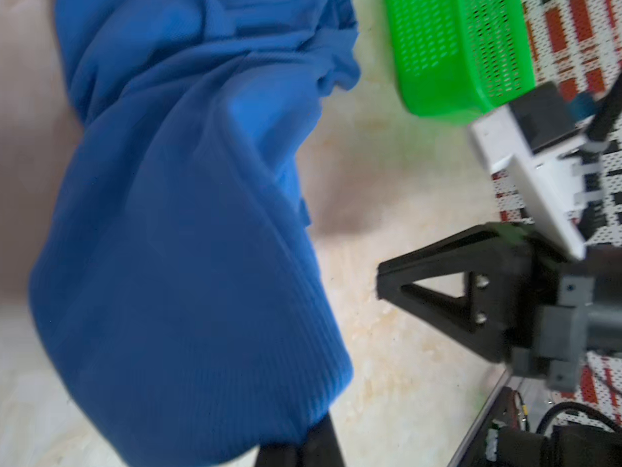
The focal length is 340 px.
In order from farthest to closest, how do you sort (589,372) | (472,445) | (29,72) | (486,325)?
(589,372) > (472,445) > (486,325) > (29,72)

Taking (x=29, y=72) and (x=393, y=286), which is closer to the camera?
(x=29, y=72)

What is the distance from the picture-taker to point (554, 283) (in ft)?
0.594

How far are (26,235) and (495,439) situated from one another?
0.530 meters

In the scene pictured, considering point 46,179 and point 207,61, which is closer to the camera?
point 46,179

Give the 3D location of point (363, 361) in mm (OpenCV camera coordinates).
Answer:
(49, 111, 325)

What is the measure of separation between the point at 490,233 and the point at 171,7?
0.784 ft

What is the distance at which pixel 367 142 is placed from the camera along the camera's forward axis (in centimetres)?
37.0

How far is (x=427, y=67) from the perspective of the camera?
39.1cm

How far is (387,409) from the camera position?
34.2 cm

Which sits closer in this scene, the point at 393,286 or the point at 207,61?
the point at 207,61

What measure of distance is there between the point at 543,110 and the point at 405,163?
0.239 m

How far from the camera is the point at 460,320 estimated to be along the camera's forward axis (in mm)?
221

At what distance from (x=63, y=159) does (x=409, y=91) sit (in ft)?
1.242

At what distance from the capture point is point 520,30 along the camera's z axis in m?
0.515

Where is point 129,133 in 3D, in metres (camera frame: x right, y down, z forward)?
(-0.090, -0.047, 0.161)

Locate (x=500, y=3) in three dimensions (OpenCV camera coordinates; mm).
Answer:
(296, -338, 527)

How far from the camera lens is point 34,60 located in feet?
0.539

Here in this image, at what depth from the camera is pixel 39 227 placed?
0.528ft

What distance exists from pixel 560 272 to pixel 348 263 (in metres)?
0.173

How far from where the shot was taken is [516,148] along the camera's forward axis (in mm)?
190

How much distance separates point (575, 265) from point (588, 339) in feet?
0.160

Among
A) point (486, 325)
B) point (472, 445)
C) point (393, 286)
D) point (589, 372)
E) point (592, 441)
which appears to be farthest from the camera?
point (589, 372)
